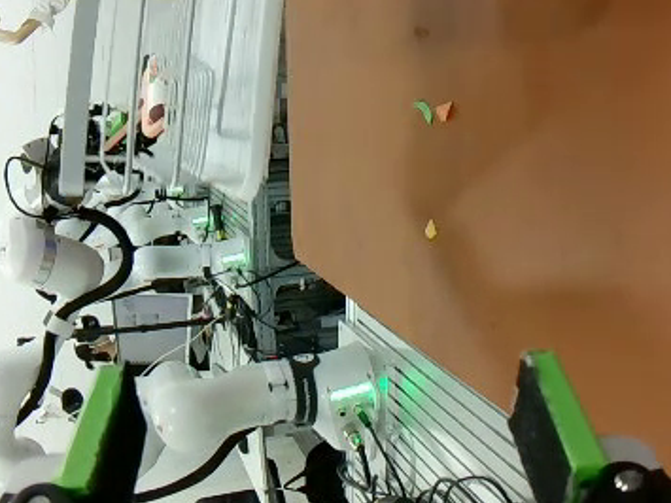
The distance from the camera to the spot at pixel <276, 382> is 113.1 cm.
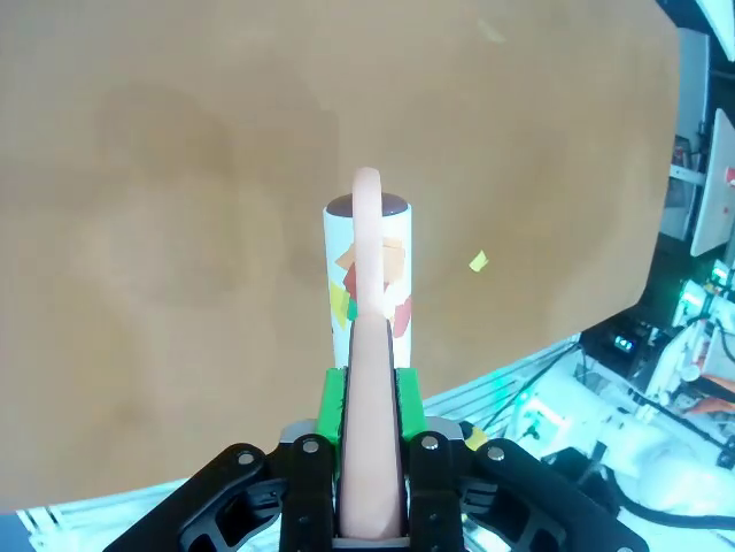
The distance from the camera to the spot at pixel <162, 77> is 20.1 cm.
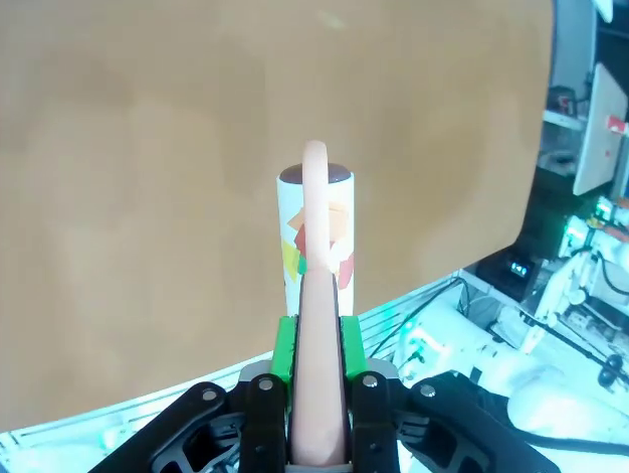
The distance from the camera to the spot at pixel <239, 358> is 40.8 cm.
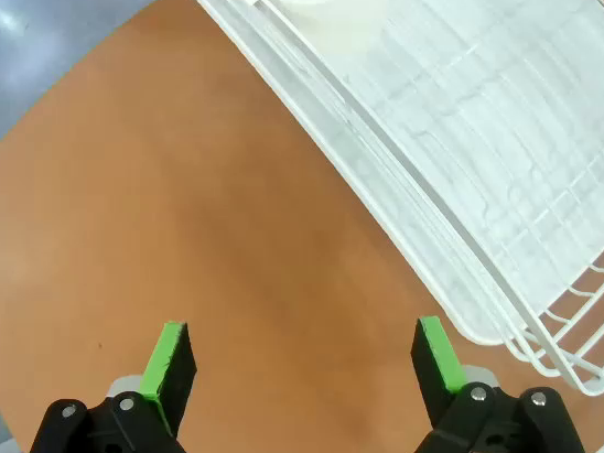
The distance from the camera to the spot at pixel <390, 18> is 30.0 cm.
